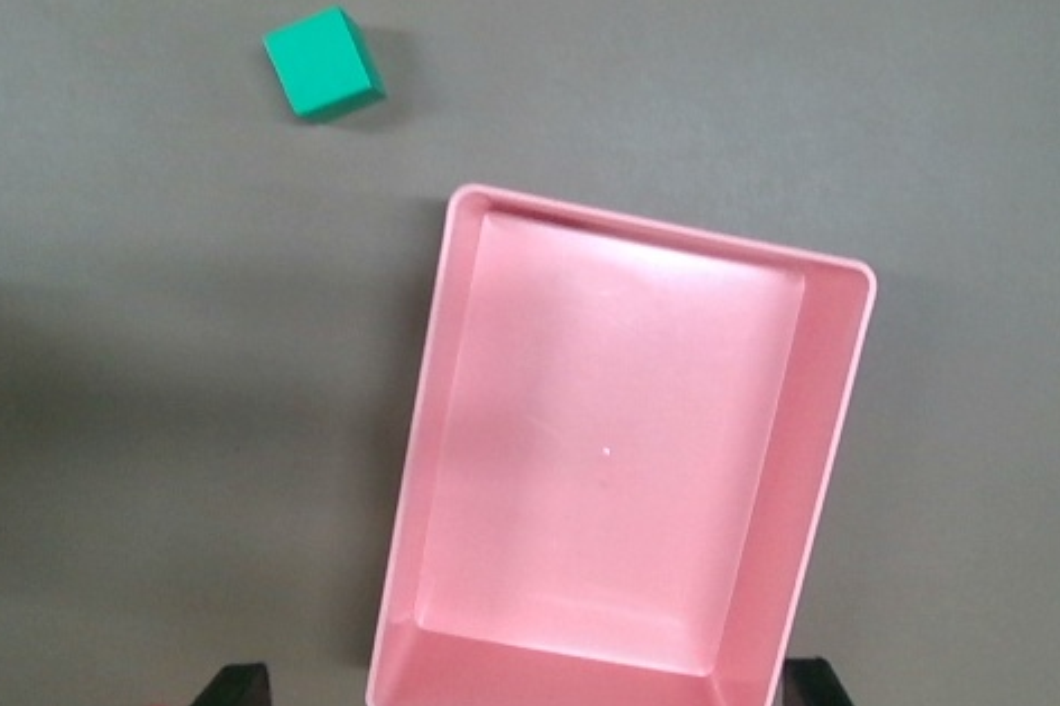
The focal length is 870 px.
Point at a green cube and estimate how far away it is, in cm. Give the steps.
Location: (328, 75)
Endpoints: (281, 84), (365, 49)
Size in pixels = √((365 - 281)² + (84 - 49)²) = 91 px
Physical size ≈ 5.5 cm
Depth = focal length · physical size / size in pixels = 870 · 5.5 / 91 = 52.6 cm
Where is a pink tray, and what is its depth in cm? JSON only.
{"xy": [637, 382], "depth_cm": 59.5}
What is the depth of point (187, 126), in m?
0.56
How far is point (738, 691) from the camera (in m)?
0.58
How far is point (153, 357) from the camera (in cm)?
58.3
